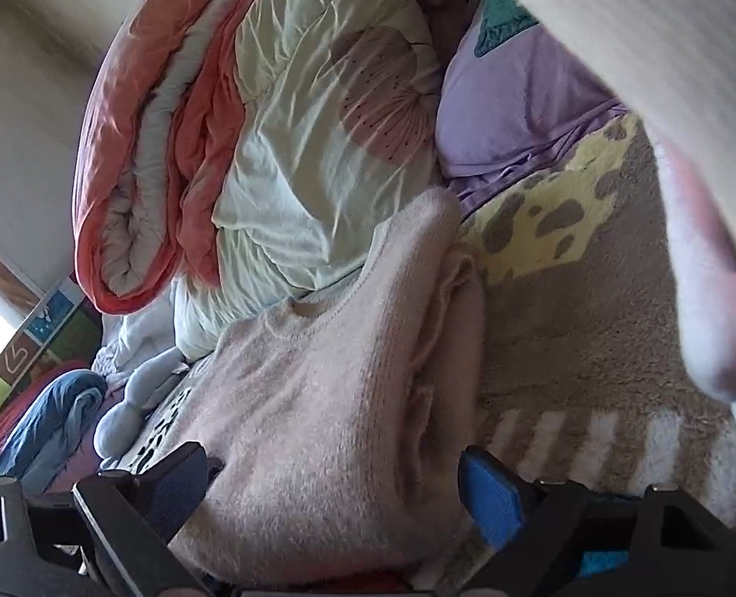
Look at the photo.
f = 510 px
### Is distance camera to the lilac pillow seen at (519, 92) smaller than 30 inches? (Y/N)
Y

### Say the depth of point (545, 399). Use inches. A rough figure will do. Just the number.
7

### Tell me if point (19, 163) is nearer to the camera than 20 inches. (Y/N)
N

### What depth would a depth sensor at the camera report for point (594, 409) in inches? A rough figure will do. Just the number.
6

### What's the depth to point (564, 423) in inches? A rough figure will do. Just the number.
6

